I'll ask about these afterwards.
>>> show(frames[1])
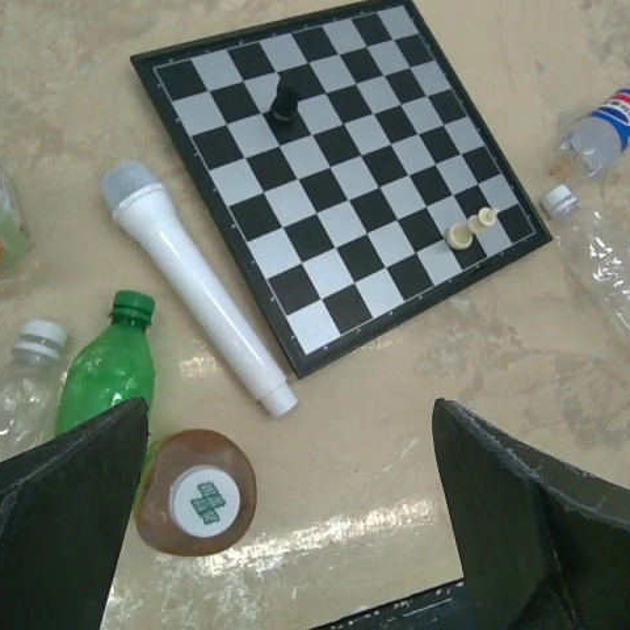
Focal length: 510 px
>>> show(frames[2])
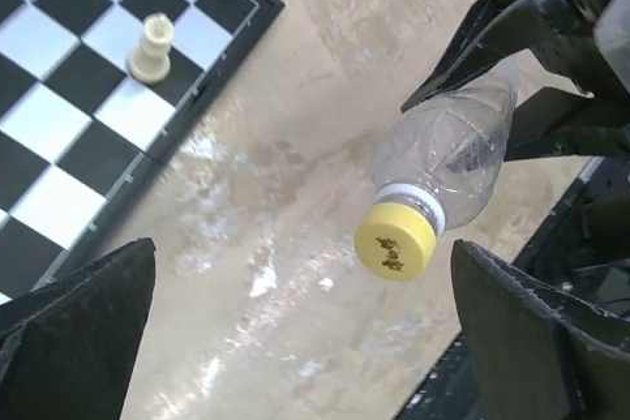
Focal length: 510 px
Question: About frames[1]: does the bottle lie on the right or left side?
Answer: left

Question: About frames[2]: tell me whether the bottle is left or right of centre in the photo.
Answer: right

